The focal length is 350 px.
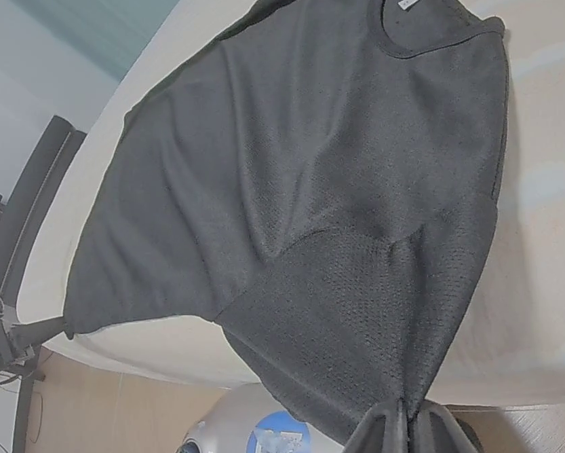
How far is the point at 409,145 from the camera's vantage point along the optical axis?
0.164 metres

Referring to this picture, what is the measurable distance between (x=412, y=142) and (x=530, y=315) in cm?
9.9

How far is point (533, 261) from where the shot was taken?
10.9 cm

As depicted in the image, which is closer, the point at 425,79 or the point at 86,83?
the point at 425,79

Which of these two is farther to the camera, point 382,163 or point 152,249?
point 152,249

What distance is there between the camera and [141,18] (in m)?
2.021

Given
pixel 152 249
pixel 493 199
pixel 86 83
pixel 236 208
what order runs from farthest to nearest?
pixel 86 83 > pixel 152 249 > pixel 236 208 > pixel 493 199

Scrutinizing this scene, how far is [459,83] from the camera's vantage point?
0.157 m

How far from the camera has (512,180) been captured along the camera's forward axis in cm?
12.4

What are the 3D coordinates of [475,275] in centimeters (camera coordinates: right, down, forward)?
(6.8, 1.8, 11.3)

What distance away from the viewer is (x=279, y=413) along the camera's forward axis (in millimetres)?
369

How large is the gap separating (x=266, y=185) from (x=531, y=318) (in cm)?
17.4

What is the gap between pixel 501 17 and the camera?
16.9 centimetres

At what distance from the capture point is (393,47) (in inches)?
8.23

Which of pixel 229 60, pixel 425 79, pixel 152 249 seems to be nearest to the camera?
pixel 425 79

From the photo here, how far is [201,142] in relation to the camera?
1.139ft

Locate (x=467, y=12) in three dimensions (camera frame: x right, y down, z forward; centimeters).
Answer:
(11.4, -14.5, 18.8)

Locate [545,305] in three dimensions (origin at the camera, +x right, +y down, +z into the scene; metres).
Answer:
(0.096, 0.031, 0.104)

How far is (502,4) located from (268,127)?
0.613 feet

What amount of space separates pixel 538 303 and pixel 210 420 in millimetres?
449

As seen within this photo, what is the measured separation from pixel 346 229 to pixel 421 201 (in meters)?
0.038

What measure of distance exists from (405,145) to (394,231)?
0.048 metres
